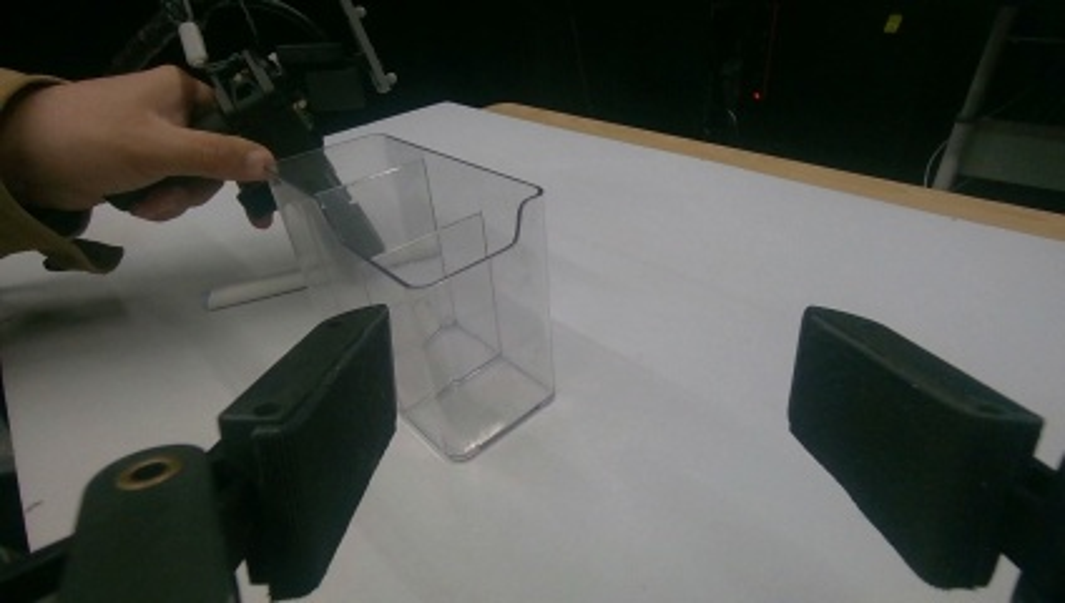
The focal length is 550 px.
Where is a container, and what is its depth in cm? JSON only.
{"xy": [440, 290], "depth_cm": 17.9}
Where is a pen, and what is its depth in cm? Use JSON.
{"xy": [257, 292], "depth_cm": 34.1}
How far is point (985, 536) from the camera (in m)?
0.065
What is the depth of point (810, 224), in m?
0.381
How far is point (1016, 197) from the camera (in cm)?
144.6
